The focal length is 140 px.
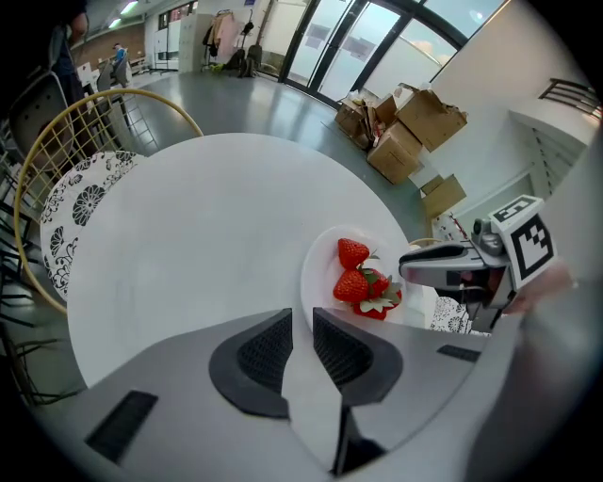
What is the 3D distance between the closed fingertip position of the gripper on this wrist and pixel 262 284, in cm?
5.1

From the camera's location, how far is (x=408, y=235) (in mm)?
1622

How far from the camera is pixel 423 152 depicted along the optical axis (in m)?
1.545

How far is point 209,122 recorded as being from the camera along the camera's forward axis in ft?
3.892

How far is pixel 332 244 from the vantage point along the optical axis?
0.577 feet

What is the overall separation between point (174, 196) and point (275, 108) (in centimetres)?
236.7

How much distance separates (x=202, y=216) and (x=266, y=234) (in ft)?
0.229

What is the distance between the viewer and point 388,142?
4.436ft

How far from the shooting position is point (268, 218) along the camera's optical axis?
0.512 feet

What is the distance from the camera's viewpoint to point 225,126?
1.230m

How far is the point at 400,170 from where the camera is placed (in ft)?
5.060

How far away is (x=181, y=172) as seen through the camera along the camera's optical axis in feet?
0.437

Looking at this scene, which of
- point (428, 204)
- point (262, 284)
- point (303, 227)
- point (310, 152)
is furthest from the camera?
point (428, 204)

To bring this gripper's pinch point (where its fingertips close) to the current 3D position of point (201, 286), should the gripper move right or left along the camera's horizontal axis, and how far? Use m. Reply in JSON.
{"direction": "left", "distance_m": 0.098}

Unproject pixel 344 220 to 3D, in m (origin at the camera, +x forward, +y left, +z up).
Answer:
(0.199, -0.060, 0.026)

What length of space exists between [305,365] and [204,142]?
304 mm

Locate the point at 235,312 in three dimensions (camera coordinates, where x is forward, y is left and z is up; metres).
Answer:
(0.111, 0.059, -0.064)

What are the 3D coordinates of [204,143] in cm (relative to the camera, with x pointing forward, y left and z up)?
(16.0, 14.1, 13.9)

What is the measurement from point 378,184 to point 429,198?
1410 mm

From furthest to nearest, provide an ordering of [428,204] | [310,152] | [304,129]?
[428,204] > [304,129] > [310,152]

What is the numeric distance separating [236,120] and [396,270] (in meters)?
2.038

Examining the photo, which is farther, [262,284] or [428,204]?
[428,204]

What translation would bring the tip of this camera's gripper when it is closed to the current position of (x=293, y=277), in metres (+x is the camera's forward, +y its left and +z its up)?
(0.034, 0.017, 0.014)

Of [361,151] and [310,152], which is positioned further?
[361,151]

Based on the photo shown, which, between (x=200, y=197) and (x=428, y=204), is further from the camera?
(x=428, y=204)

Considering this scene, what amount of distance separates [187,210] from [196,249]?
4.5 centimetres
